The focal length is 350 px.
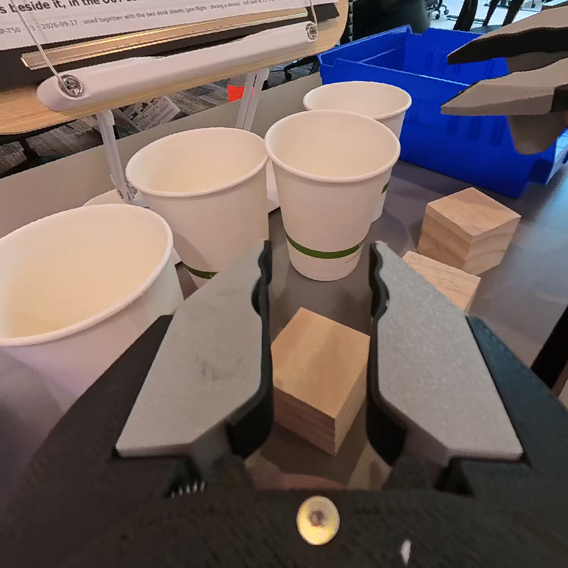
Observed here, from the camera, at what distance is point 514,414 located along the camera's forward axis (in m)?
0.064

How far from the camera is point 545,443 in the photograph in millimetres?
59

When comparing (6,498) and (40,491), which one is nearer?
(40,491)

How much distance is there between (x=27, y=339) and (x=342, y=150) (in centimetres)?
22.8

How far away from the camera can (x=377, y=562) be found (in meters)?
0.045

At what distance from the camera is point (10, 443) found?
23.1cm

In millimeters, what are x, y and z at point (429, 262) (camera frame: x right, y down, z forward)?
(100, -15, 226)

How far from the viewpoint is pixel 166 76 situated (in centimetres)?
23.9

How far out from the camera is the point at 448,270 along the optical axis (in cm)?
22.0

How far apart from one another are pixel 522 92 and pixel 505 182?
0.178m

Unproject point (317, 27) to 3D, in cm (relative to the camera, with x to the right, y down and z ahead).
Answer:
(3.3, -23.3, 30.9)

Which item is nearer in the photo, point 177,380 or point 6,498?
point 177,380

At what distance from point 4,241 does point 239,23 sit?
221mm

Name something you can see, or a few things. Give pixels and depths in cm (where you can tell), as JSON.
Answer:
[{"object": "white stand", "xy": [182, 67], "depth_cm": 24.1}, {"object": "blue bin", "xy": [424, 69]}, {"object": "wooden cube", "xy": [320, 373], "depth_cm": 18.1}]

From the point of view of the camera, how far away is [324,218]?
0.759 ft

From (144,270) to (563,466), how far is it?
0.664 feet

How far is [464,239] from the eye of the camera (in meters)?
0.247
